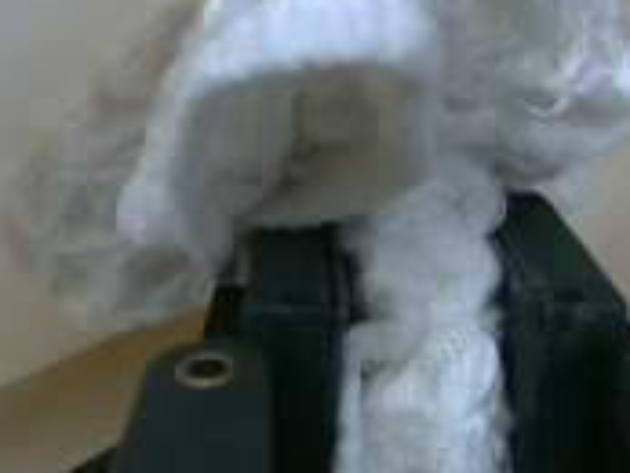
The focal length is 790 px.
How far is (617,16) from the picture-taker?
90 mm

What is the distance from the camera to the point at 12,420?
0.17 metres

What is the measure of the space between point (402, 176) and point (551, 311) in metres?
0.02

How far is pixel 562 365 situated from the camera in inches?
3.00

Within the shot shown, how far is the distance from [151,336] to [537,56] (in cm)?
11.7

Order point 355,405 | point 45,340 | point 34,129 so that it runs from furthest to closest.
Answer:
point 45,340 → point 34,129 → point 355,405

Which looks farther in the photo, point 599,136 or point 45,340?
point 45,340

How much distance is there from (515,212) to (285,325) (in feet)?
0.11

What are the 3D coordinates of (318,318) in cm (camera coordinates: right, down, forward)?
(0.0, 0.8, 7.8)

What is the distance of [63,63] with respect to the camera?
9.6cm

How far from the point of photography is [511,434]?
82 mm

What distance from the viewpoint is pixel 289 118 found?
8.0 cm

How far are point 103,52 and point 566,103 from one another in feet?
0.18

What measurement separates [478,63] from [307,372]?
0.122 ft

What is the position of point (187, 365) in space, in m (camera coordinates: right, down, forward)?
(-0.012, 0.012, 0.073)

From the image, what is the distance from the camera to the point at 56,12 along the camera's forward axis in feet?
0.30

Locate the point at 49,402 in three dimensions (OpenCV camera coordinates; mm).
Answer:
(-56, 35, 172)

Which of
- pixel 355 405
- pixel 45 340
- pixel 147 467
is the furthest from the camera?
pixel 45 340

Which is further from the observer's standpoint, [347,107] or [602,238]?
[602,238]

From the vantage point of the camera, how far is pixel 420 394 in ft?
0.26

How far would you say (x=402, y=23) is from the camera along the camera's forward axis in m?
0.07

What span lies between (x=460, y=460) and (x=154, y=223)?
40 millimetres
